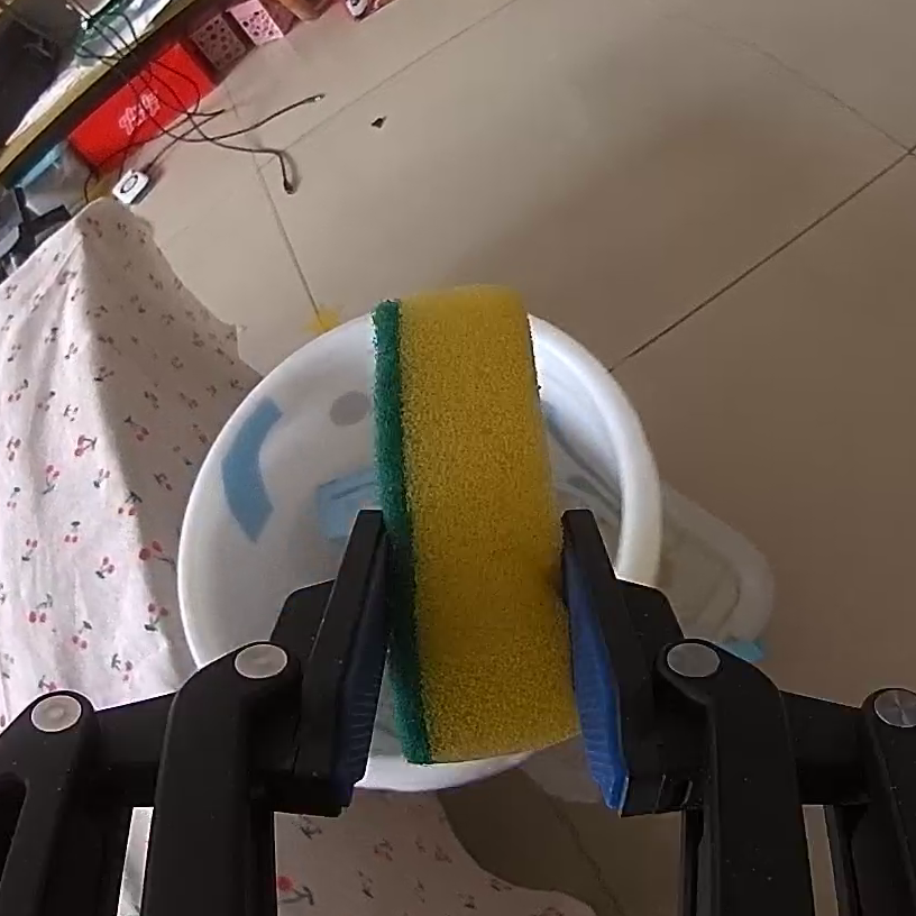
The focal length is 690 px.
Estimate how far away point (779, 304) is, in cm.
55.5
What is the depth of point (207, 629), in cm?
23.7
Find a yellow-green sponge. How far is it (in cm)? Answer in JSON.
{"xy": [482, 667], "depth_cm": 9.9}
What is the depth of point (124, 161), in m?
1.15
